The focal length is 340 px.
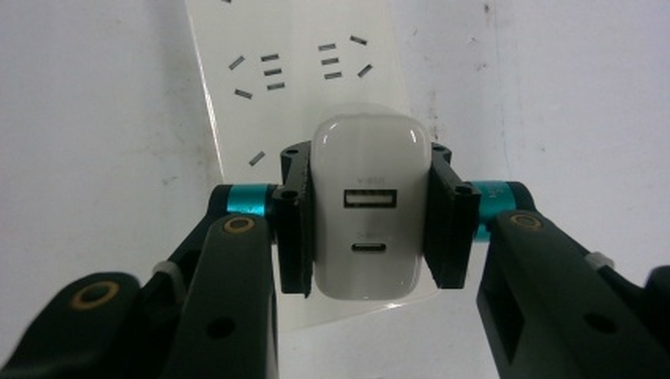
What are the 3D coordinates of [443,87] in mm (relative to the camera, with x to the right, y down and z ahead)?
(59, -55, 185)

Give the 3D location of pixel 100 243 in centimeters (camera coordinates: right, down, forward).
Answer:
(-11.7, 2.8, 17.1)

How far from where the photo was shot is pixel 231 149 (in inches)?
5.79

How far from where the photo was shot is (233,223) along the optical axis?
0.075 metres

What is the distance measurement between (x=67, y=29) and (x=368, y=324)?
0.214m

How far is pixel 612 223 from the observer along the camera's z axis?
0.192 m

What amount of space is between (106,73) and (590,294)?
0.208 meters

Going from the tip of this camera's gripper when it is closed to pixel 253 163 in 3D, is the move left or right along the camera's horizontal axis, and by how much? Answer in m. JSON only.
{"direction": "left", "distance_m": 0.044}

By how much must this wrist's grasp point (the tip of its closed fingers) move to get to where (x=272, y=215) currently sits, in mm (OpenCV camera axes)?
(-24, 0, -30)

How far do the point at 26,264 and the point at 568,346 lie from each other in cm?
22.1

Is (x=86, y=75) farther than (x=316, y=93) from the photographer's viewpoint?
Yes

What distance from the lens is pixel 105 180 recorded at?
17.1 cm

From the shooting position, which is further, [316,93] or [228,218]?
[316,93]

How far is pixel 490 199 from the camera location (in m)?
0.080

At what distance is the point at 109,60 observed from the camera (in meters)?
0.171

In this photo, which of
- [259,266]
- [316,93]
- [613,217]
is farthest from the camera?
[613,217]

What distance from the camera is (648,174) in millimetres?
194

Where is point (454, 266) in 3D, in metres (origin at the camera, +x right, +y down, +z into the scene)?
(0.029, 0.019, 0.083)

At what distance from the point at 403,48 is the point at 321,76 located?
0.060 meters

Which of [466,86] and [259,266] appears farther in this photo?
[466,86]

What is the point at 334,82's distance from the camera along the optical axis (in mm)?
150

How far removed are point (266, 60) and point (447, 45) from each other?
10.0cm

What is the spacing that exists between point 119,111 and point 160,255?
2.97 inches

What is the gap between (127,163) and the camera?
0.564 feet

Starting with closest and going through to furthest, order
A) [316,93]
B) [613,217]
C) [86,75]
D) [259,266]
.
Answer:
[259,266] < [316,93] < [86,75] < [613,217]

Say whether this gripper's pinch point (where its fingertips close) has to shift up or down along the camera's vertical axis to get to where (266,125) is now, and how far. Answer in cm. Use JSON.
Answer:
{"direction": "up", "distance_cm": 3.4}

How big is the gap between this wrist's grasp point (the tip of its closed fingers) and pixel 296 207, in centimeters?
3.9
